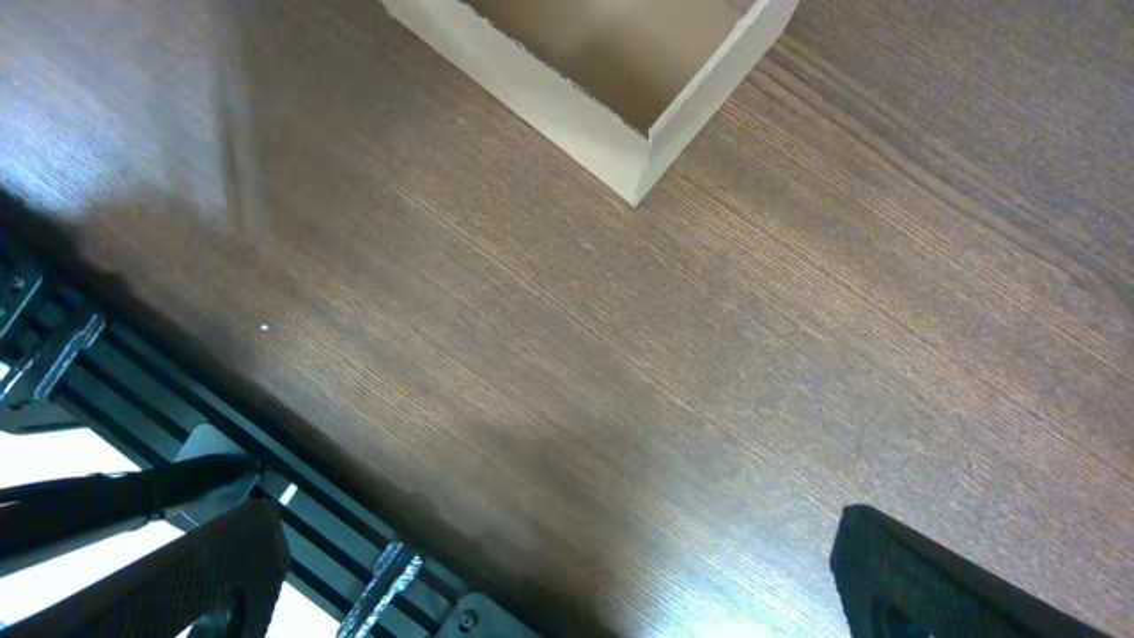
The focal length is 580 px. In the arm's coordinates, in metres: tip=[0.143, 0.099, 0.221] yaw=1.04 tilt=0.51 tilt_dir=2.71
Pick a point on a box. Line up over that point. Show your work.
Box: pixel (615, 71)
Where the gripper would land: (587, 409)
Offset right in the image ≈ 0.016 m
Offset up in the image ≈ 0.198 m
Image right, in the arm's axes = (cos(yaw), sin(yaw)) = (cos(1.04), sin(1.04)) = (0.506, 0.862)
Image up, in the arm's axes = (-sin(yaw), cos(yaw)) = (-0.862, 0.506)
Move = offset right * image right + offset up * image up = 0.016 * (0.506, 0.862) + 0.198 * (-0.862, 0.506) = (-0.163, 0.114) m
Target = tip + move = (0.143, 0.099) + (-0.163, 0.114) = (-0.020, 0.213) m
Length of the move = sqrt((-0.163)^2 + 0.114^2) = 0.199 m
Lined up before moving (within 0.02 m)? 0.199 >= 0.02, so no
